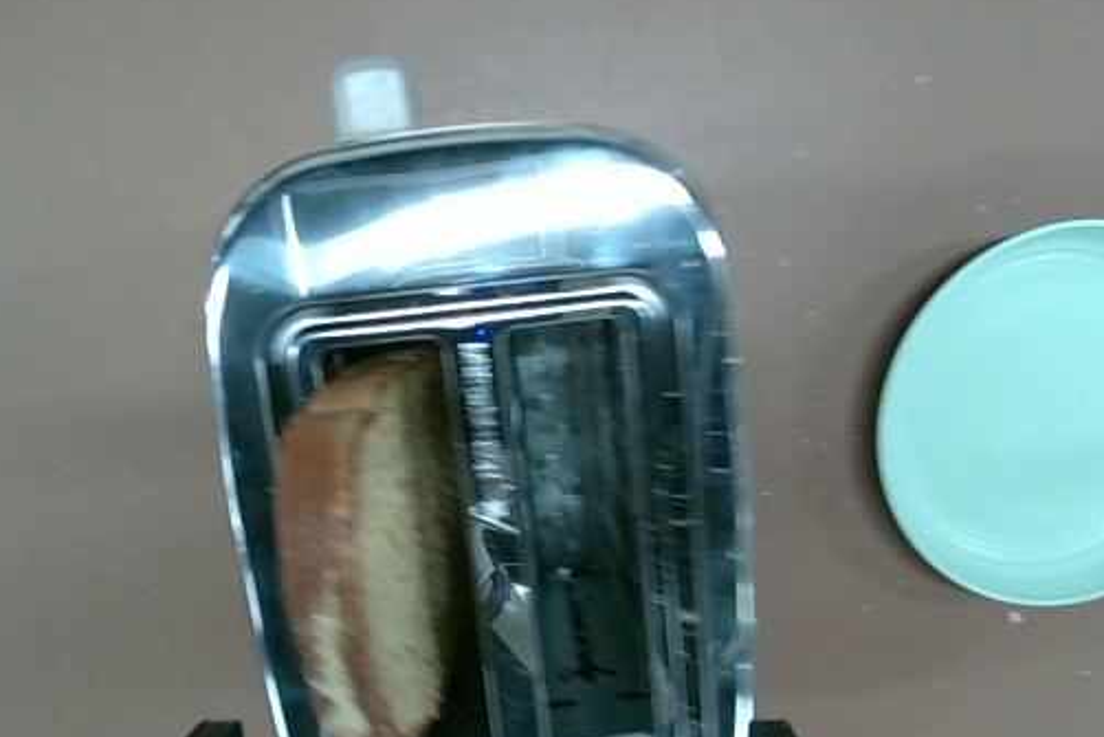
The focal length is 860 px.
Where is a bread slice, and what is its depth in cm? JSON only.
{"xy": [366, 474], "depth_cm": 21.7}
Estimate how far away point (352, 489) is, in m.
0.207
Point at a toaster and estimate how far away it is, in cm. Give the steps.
Pixel: (553, 254)
Edge pixels: (230, 511), (743, 446)
Size in the image = √((743 − 230)² + (511 − 446)²) = 517 px
Physical size ≈ 15.2 cm
Distance = focal length × physical size ÷ size in the image = 860 × 15.2 ÷ 517 = 25.3 cm
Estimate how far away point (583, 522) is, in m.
0.262
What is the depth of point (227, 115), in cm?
39.1
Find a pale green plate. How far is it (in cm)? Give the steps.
Pixel: (1065, 405)
Edge pixels: (1063, 225), (1063, 603)
Size in the image = 603 − 225 = 378 px
Physical size ≈ 19.8 cm
Distance = focal length × physical size ÷ size in the image = 860 × 19.8 ÷ 378 = 45.0 cm
